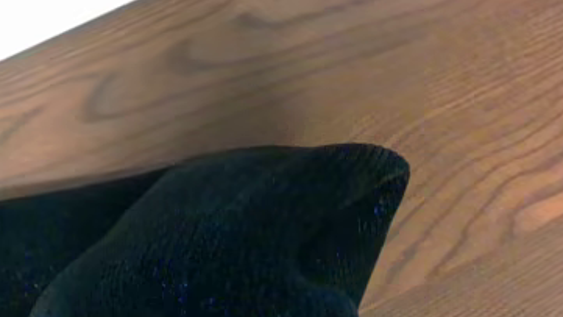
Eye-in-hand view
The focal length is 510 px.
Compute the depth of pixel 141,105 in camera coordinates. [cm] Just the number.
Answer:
45.3
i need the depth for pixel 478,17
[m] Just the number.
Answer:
0.494
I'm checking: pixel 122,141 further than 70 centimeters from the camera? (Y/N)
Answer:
N
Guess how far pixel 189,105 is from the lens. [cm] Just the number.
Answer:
45.5
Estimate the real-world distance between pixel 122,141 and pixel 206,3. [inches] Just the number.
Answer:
6.2
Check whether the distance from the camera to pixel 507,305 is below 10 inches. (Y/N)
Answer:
N
